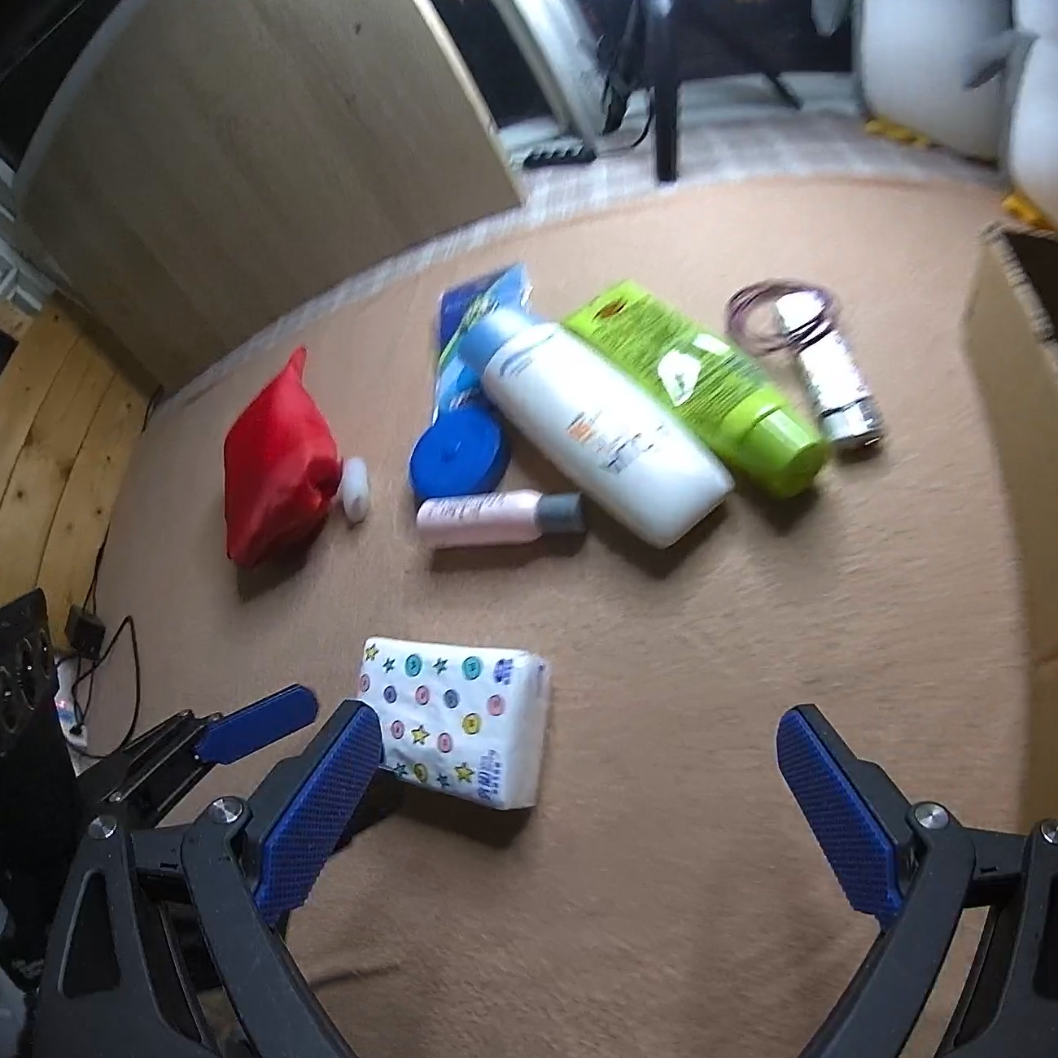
Input: Because of the green tube at (x=688, y=369), which side of the frame is the risky lane, left or right?
Output: Right.
Input: From the camera's view, to catch the small pink tube at (x=522, y=516) before it topples sideways into the green tube at (x=688, y=369), put the support on its right or left side?
Output: Right.
